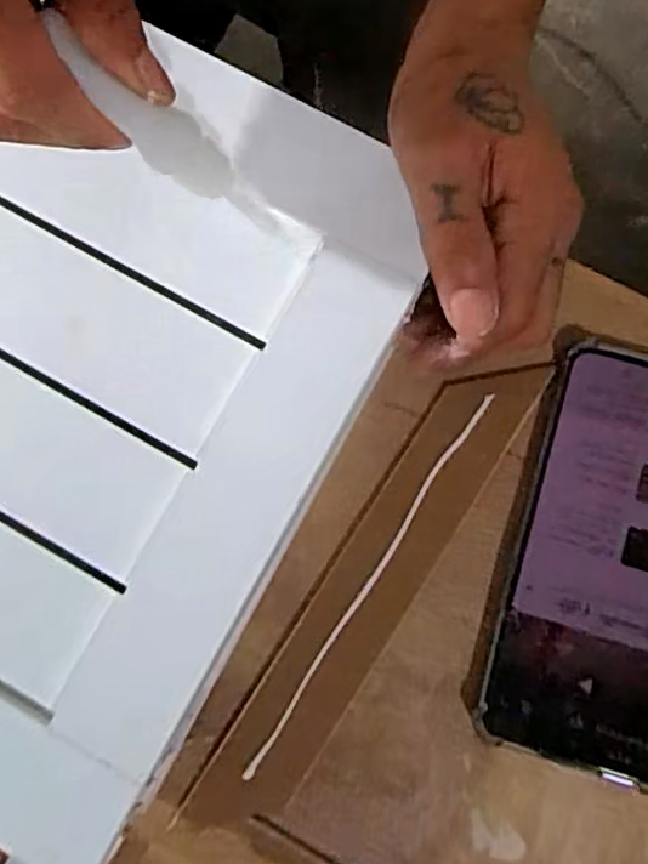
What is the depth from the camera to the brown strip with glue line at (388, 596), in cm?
31.5
